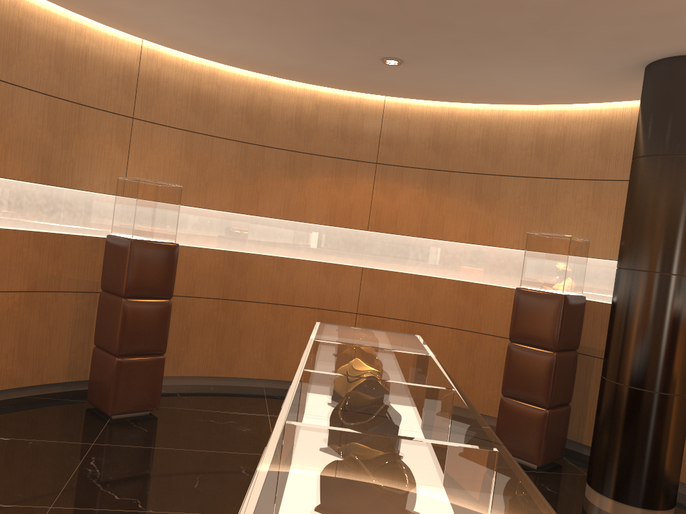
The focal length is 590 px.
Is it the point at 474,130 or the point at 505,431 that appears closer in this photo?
the point at 505,431

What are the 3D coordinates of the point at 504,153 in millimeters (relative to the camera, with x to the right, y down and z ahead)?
(1677, -1077, 6183)

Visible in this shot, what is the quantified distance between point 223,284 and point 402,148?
7.95 ft

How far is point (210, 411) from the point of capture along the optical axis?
545 centimetres

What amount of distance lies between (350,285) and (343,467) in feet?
17.3

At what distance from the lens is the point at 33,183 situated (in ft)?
16.3

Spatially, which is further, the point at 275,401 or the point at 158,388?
the point at 275,401

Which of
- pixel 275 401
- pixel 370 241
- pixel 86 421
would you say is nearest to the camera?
pixel 86 421

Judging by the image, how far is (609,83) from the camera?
499 cm

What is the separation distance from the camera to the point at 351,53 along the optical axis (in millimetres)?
5104

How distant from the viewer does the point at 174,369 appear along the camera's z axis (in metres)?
6.09

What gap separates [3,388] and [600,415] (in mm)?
4800

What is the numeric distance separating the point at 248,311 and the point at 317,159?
5.93ft

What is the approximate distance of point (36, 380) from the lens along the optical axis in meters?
5.20

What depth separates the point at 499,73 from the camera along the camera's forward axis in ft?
16.8

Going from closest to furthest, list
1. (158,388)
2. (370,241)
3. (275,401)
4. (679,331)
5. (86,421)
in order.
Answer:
(679,331), (86,421), (158,388), (275,401), (370,241)

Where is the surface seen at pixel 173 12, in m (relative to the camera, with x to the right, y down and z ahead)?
(-1.33, -1.92, 4.65)

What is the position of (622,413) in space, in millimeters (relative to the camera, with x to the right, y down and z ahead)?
(2016, 1132, 4283)

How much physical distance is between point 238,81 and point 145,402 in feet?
10.8

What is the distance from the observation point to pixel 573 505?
171 inches

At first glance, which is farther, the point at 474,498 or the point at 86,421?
the point at 86,421

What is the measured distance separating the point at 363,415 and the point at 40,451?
335cm

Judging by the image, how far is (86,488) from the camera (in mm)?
3632
